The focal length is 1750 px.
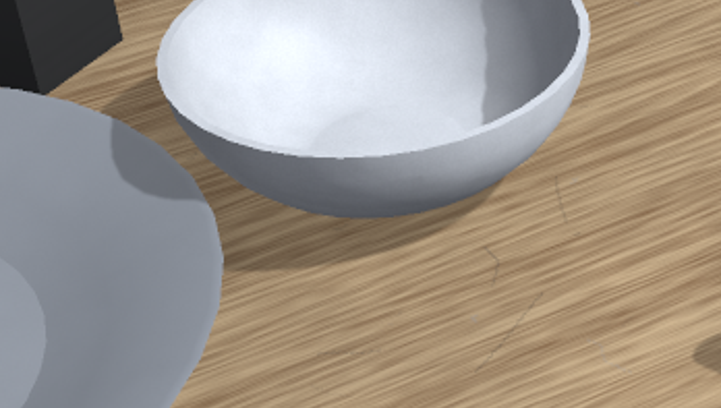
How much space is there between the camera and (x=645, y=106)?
1.845ft

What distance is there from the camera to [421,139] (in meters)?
0.553

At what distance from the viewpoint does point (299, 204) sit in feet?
1.648

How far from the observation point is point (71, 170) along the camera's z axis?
1.764ft
